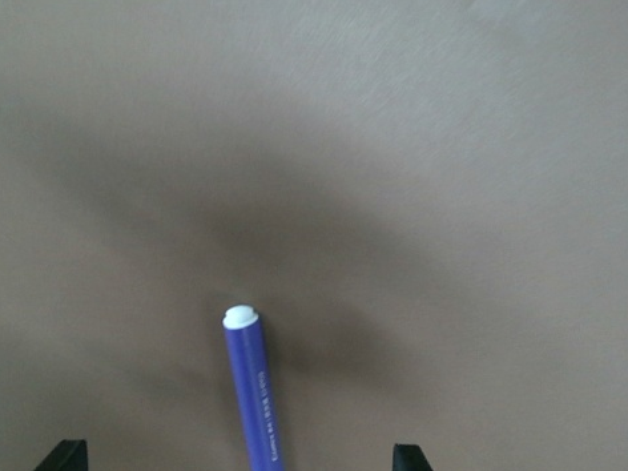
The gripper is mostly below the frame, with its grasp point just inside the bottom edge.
> The distance from the gripper fingertips to the purple pen at (245, 339) is what?
64 millimetres
